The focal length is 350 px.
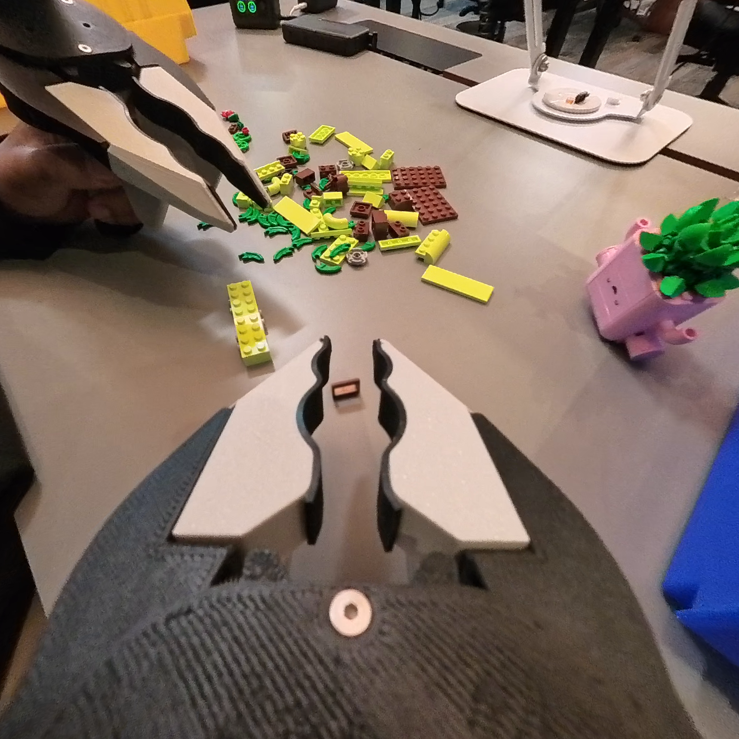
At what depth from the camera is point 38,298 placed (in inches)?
9.04

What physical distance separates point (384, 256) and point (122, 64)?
188 millimetres

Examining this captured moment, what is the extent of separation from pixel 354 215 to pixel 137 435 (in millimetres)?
229

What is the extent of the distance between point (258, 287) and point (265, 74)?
1.382 ft

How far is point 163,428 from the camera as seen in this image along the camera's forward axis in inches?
7.12

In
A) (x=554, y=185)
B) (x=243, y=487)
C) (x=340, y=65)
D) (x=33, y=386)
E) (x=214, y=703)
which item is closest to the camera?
(x=214, y=703)

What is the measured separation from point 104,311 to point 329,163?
24.6cm

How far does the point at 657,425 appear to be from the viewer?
195 millimetres

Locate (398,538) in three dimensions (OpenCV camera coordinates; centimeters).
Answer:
(0.6, 3.8, 7.7)

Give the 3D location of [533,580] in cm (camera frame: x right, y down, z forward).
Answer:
(2.7, 3.5, 5.9)

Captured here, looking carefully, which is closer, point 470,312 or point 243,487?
point 243,487

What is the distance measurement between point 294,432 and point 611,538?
6.30 inches

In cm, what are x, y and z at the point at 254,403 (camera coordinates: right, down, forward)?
(-3.2, 1.0, 9.5)

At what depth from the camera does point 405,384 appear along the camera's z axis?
0.105 metres

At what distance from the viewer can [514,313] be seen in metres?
0.238

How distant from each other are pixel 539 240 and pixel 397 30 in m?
0.573

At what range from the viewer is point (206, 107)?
0.668 ft

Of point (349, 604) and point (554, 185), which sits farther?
point (554, 185)

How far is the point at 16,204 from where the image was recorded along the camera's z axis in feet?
0.721

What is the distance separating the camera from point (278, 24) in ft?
1.923

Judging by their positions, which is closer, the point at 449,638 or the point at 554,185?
the point at 449,638

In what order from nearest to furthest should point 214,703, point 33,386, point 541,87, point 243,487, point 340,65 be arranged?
point 214,703 < point 243,487 < point 33,386 < point 541,87 < point 340,65

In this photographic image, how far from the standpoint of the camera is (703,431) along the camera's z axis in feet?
0.635
